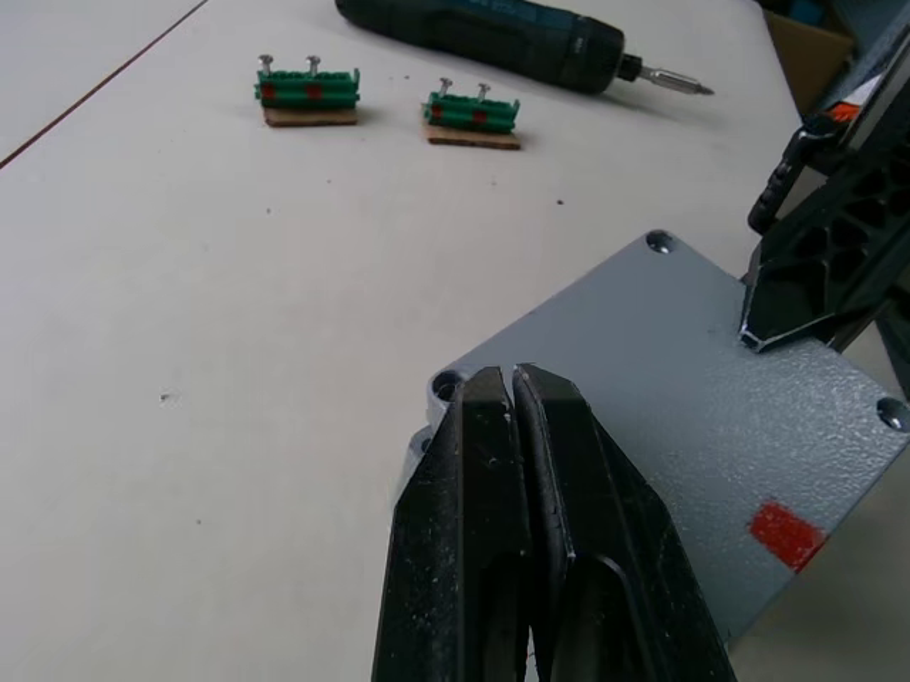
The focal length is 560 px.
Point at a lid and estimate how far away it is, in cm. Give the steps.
Position in the image: (740, 468)
Edges: (570, 285), (826, 536)
Apparent span = sqrt((826 - 570)^2 + (536 - 285)^2) = 359 px
True span ≈ 7.1 cm
Distance = focal length * true span / apparent span = 560 * 7.1 / 359 = 11.1 cm
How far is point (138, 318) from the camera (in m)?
0.18
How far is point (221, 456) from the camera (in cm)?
16.3
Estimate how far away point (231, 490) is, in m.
0.16
